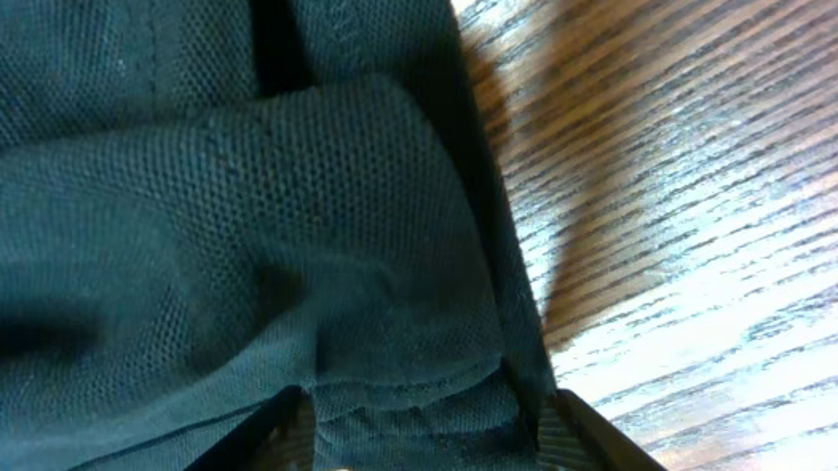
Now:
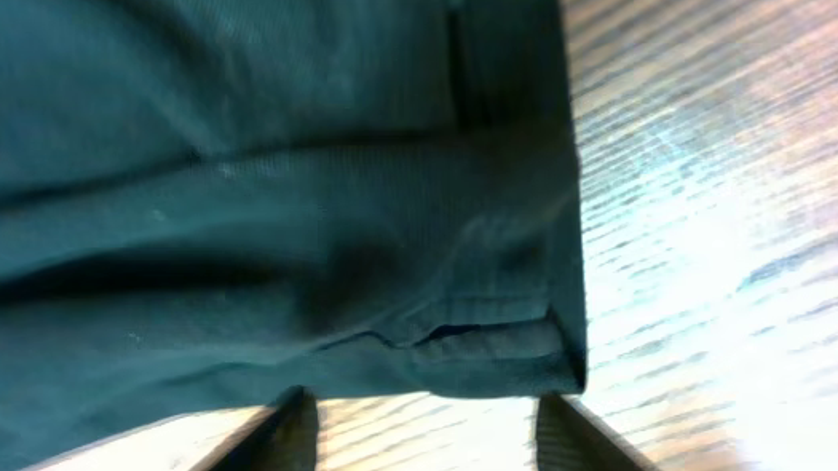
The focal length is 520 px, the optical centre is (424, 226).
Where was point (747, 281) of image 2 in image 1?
[746, 340]
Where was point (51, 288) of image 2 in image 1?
out of view
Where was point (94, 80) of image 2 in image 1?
out of view
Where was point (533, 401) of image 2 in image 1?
out of view
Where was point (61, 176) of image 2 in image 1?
out of view
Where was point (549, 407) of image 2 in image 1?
on the gripper
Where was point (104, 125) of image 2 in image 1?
out of view
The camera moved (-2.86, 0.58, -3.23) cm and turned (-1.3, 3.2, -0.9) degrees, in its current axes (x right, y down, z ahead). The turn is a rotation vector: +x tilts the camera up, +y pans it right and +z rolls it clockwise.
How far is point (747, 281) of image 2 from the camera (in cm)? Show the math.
In image 1: (746, 340)
Lens distortion: small
Without the rotation = (746, 340) rotated by (1.3, -3.2, 0.9) degrees = (704, 329)
Disparity in y = 329 − 281 = 48 px
Pixels from centre = 329 − 226 = 103 px
Depth = (focal length × move down − pixels from centre × move ahead) ÷ disparity = (520 × 0.58 − 103 × (-3.23)) ÷ 48 = (301.6 − (-332.69)) ÷ 48 = 634.29 ÷ 48 = 13.2 cm
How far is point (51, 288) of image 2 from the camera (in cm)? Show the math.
In image 1: out of view, so can't triangulate
Estimated depth ≈ 15.8 cm
